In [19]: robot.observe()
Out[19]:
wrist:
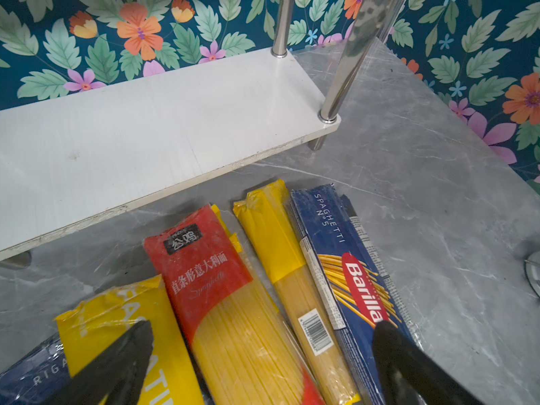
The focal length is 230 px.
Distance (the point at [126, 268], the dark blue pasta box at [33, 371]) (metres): 0.120
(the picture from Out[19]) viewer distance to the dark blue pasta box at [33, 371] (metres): 0.190
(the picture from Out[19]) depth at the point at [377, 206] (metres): 0.380
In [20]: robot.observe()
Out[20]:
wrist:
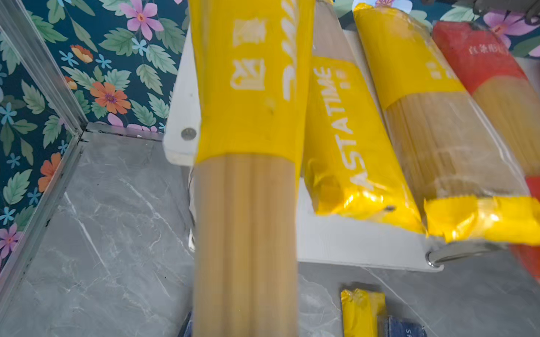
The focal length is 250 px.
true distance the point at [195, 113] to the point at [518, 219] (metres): 0.246
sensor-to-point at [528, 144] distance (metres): 0.234
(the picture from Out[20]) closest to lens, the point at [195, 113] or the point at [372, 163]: point at [372, 163]
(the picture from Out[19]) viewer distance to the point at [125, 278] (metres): 0.289
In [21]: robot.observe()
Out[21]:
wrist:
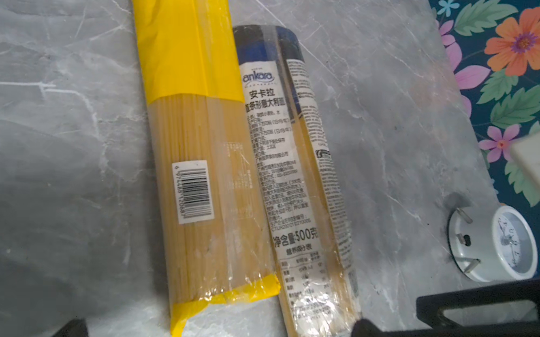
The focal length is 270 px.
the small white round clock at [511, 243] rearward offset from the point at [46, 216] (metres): 0.225
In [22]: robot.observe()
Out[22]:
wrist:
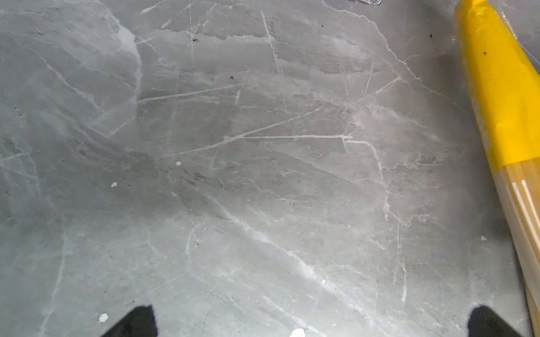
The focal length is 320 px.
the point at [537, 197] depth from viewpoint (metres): 0.175
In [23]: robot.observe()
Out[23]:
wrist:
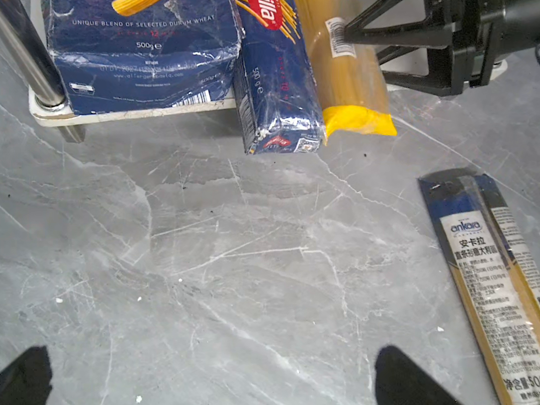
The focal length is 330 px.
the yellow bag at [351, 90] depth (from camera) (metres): 0.294
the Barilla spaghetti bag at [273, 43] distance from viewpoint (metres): 0.281
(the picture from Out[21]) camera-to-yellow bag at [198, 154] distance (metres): 0.181
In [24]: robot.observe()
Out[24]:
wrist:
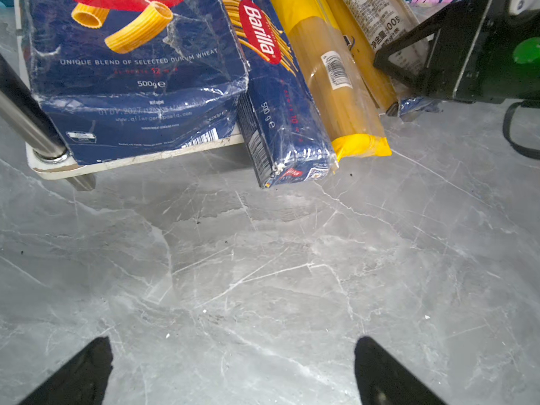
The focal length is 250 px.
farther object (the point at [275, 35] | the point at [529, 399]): point at [529, 399]
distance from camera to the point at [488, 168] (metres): 0.437
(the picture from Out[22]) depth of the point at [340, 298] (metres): 0.238
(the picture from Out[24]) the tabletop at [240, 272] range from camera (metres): 0.265
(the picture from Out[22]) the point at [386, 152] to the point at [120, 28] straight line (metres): 0.217
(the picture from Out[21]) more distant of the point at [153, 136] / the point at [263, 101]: point at [263, 101]
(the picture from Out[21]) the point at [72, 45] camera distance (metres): 0.181
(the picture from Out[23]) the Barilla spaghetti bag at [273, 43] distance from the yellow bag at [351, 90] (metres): 0.076
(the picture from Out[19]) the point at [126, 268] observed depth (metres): 0.295
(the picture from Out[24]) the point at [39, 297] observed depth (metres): 0.201
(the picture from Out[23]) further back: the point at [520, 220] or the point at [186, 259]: point at [520, 220]
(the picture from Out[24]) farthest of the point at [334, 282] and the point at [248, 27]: point at [334, 282]
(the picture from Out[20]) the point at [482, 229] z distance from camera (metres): 0.183
